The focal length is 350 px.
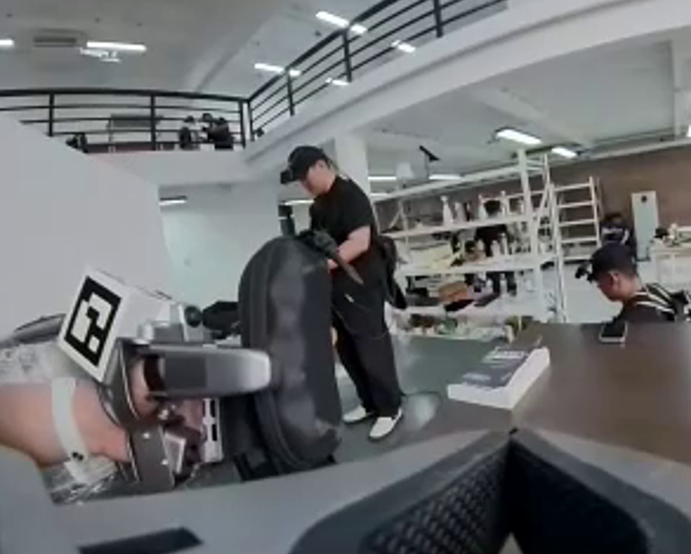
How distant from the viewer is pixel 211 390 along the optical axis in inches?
8.92

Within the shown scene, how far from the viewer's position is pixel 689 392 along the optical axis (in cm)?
49.8

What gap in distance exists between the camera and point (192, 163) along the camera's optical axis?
5317mm

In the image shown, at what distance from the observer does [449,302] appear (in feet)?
12.381

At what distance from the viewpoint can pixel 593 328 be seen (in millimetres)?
995

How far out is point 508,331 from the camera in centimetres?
339.3

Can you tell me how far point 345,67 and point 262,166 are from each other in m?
1.836

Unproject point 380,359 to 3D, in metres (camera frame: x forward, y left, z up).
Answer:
(2.244, -0.200, -0.511)

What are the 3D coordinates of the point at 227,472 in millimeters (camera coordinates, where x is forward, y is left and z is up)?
(2330, 835, -1229)

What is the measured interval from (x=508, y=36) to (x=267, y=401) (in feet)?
9.988

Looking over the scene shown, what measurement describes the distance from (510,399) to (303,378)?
671 mm

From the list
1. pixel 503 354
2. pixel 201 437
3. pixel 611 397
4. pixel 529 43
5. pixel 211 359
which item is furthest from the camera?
pixel 529 43

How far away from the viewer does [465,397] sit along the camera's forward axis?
32.66 inches

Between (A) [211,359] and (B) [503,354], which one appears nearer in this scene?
(A) [211,359]

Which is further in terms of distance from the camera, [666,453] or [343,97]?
[343,97]

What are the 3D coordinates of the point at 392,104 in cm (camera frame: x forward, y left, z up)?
(331.1, -36.1, 166.2)

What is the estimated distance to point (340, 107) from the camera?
3.843 metres

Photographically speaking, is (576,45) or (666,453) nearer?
(666,453)

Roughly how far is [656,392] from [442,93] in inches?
118.07

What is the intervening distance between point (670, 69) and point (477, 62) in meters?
2.296

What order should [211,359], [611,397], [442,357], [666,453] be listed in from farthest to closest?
1. [442,357]
2. [611,397]
3. [666,453]
4. [211,359]

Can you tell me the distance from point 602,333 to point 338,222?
1529 millimetres

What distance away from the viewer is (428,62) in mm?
2807
